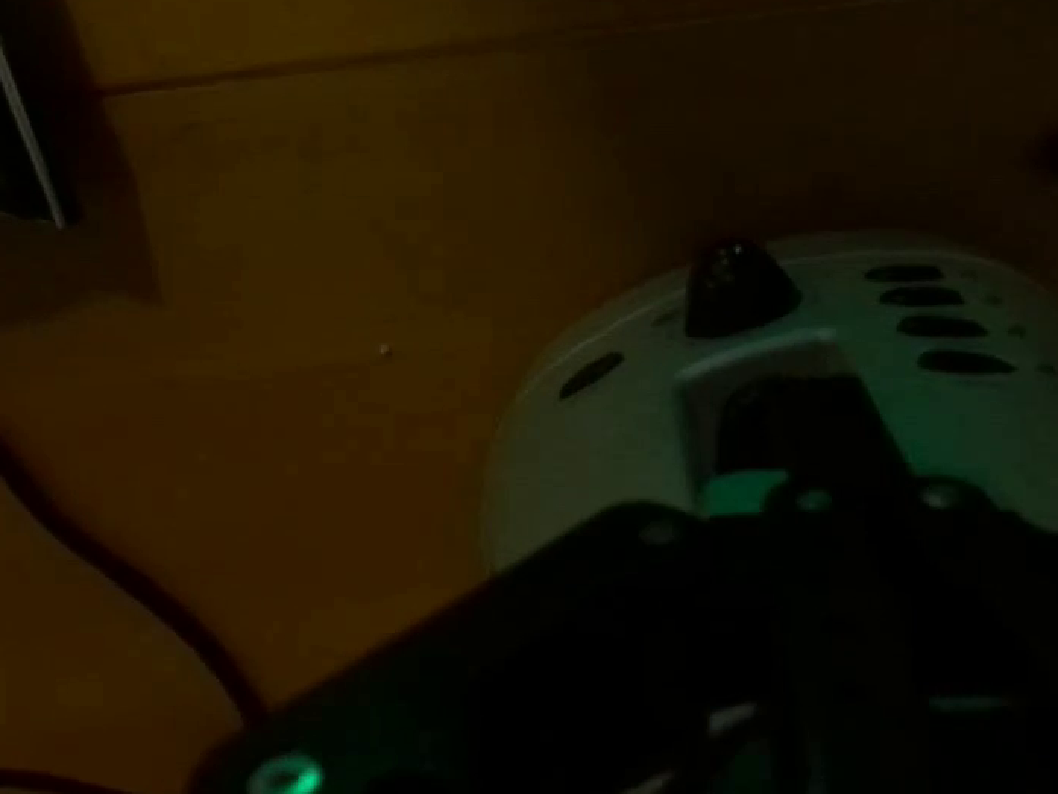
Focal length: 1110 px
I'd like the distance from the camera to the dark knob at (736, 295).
22.3 centimetres
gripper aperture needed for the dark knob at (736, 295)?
2.2 centimetres
